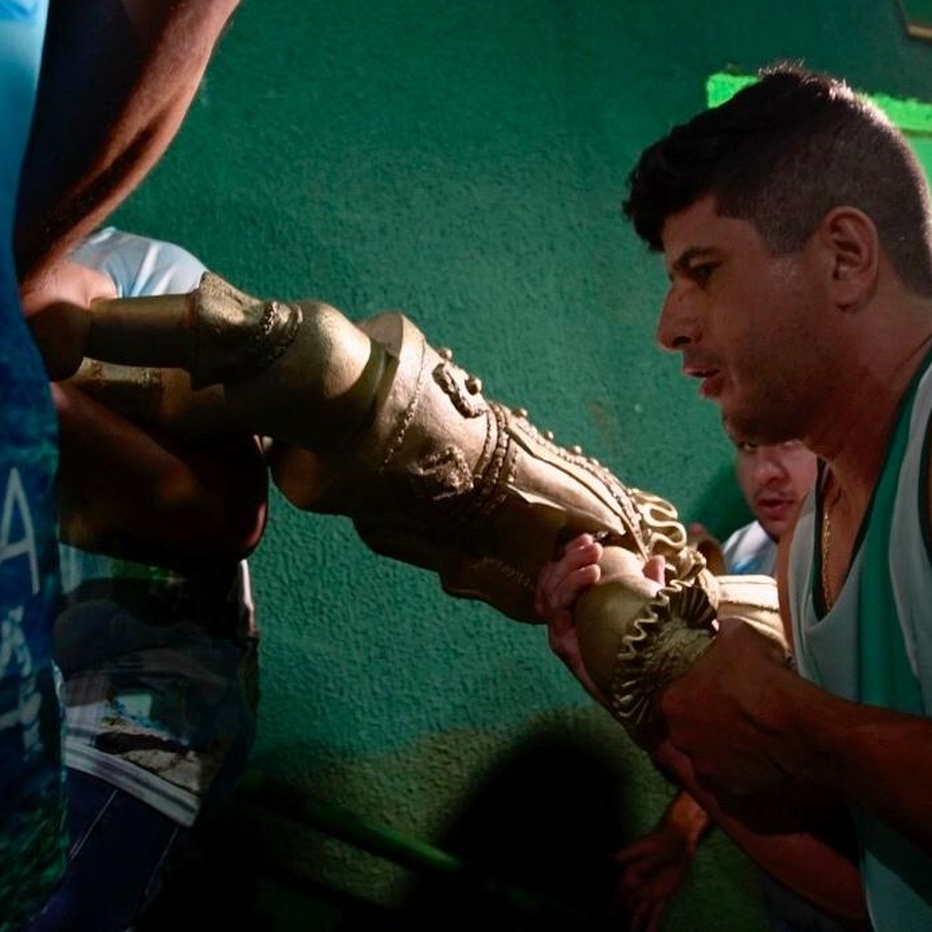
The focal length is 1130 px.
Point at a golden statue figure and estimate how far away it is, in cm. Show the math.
Position in the image: (418, 470)
Opposite edges: (106, 300), (776, 633)
Apparent span = √((776 − 106)² + (633 − 300)²) = 748 px
Actual span ≈ 62.0 cm
Distance = focal length × actual span / apparent span = 1130 × 62.0 / 748 = 93.7 cm
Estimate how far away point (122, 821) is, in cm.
88.7
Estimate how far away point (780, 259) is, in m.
0.997
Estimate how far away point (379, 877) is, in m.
1.382
